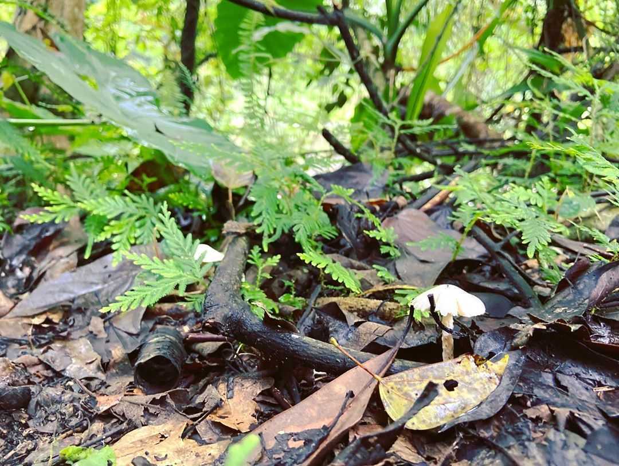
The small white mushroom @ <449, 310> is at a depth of 0.26 meters.
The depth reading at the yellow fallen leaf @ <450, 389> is 0.24 meters.
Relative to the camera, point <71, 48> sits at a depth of 0.49 meters.
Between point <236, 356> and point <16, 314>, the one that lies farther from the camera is point <16, 314>.
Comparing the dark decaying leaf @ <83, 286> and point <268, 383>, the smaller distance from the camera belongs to point <268, 383>.
